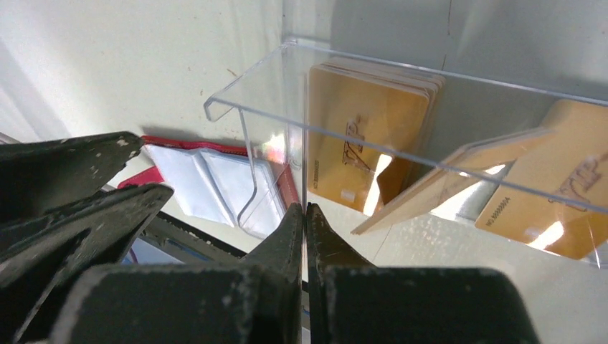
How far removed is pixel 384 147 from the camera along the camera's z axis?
145mm

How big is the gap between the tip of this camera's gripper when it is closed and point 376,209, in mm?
49

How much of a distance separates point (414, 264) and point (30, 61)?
0.400 meters

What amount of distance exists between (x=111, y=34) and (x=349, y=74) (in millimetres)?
186

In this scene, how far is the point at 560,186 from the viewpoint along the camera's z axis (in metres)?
0.141

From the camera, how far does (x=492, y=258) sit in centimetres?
19.7

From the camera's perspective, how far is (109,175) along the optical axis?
15.9 cm

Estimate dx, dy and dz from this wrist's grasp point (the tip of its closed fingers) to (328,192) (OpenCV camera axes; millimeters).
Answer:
(14, -6, 38)

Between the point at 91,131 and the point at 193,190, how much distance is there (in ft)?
0.495

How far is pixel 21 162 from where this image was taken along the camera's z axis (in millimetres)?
129

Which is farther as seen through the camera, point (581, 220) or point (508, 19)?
point (581, 220)

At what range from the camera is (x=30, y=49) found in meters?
0.282

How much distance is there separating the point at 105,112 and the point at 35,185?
18.6cm

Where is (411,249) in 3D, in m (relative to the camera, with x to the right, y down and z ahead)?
(0.077, 0.056, 0.227)

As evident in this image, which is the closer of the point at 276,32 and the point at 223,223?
the point at 276,32

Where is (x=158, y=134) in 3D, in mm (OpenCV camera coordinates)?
(-135, -36, 280)

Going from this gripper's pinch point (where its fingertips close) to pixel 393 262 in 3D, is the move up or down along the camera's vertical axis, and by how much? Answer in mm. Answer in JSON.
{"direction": "down", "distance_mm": 55}

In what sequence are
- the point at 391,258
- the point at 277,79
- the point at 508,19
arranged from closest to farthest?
the point at 508,19
the point at 277,79
the point at 391,258

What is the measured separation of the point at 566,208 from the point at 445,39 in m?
0.101

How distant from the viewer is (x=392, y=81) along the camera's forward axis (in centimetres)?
13.1

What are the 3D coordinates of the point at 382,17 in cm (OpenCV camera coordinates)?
(3.3, -6.7, 13.1)

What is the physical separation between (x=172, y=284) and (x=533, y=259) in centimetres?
21.6

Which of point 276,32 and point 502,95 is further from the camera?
point 276,32

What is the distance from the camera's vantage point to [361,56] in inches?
5.76

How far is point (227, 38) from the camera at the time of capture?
0.174 m

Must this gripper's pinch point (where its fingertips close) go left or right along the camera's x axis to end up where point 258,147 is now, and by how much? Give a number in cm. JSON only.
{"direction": "left", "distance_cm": 3.5}

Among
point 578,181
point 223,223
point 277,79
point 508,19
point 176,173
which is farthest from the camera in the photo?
point 223,223
